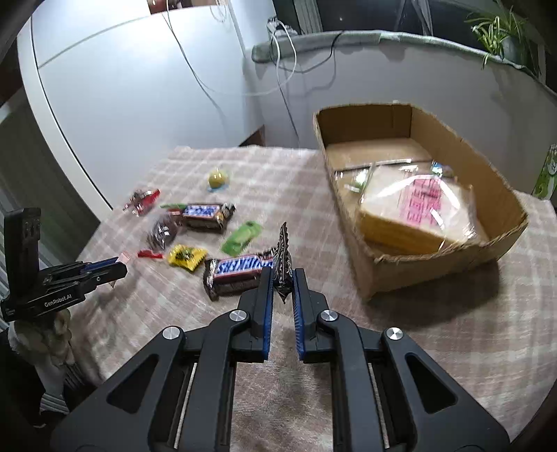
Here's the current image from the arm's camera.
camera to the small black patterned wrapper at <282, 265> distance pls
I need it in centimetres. 11.9 centimetres
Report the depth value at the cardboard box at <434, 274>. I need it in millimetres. 116 millimetres
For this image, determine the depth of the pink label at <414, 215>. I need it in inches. 5.6 inches
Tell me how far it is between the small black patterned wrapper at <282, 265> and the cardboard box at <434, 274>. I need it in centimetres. 10.6 centimetres
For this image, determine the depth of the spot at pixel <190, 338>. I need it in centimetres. 6.9 centimetres
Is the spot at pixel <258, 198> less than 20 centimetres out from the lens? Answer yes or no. no
